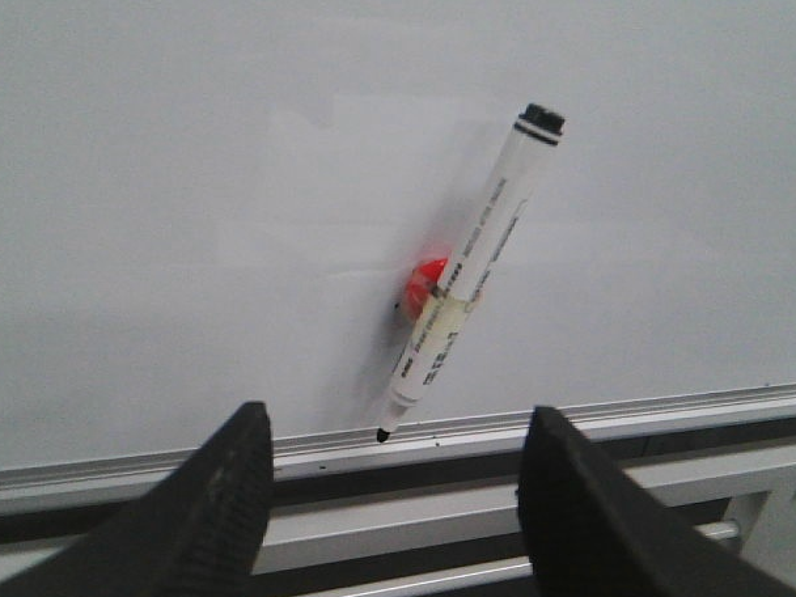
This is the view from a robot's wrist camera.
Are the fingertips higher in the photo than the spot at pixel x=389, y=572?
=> Yes.
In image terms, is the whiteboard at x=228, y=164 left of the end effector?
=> Yes
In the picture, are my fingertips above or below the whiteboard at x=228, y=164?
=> The fingertips appear below the whiteboard at x=228, y=164 in the picture.
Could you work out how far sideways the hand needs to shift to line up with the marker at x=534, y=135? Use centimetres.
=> It comes to 4.2 centimetres to the right.
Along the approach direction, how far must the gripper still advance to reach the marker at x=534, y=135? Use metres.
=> I'd say 0.100 metres.
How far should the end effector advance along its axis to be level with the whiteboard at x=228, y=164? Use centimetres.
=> 10.5 centimetres in the pointing direction.
